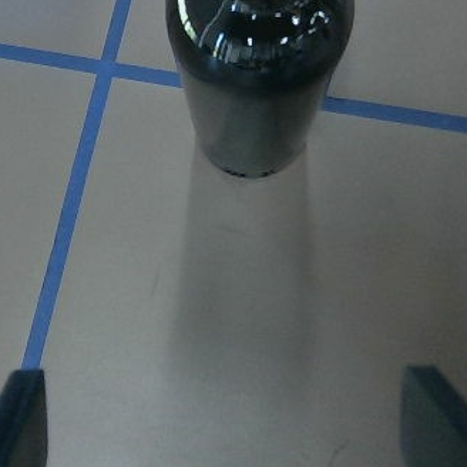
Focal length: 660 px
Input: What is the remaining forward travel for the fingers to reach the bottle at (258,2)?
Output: Around 74 mm forward.
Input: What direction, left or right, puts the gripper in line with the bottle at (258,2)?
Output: Looks like right.
